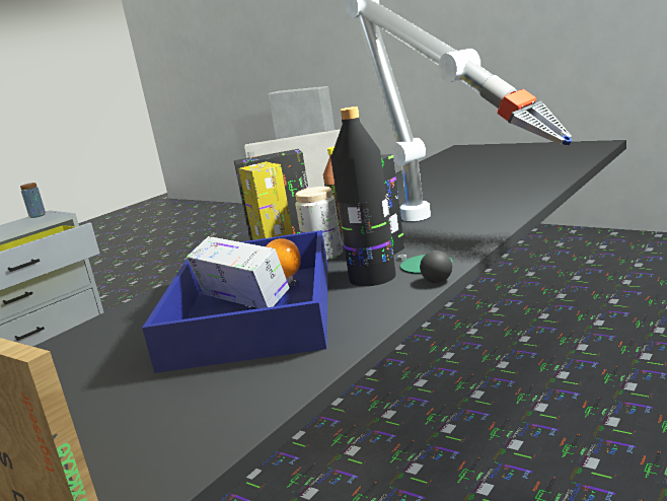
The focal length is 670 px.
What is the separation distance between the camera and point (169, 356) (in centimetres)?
98.6

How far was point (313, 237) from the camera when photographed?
1.32m

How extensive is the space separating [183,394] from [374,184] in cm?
47.8

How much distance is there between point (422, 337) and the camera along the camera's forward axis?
2.74m

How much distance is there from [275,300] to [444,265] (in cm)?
29.7

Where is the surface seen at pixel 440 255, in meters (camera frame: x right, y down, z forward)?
(0.184, 0.008, 1.143)

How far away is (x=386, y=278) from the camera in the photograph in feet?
3.95

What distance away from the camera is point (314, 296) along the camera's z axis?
0.99 metres

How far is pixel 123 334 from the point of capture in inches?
45.70

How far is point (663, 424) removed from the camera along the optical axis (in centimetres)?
194.8

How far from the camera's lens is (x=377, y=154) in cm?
115.0

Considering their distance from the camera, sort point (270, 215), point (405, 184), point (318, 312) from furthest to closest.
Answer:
point (405, 184)
point (270, 215)
point (318, 312)

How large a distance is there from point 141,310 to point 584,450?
4.375 ft

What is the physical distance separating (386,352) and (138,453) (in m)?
0.38

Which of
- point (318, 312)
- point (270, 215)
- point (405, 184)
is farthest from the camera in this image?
point (405, 184)

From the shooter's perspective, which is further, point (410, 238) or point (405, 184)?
point (405, 184)

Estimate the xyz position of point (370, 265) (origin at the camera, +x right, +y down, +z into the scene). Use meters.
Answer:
(0.066, 0.026, 1.188)

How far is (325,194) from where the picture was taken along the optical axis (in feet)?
4.38

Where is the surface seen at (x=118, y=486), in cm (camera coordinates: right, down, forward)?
(-23.8, 26.1, 73.6)

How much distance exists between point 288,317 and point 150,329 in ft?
0.66

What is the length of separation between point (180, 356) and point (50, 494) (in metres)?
0.39

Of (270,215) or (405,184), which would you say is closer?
(270,215)
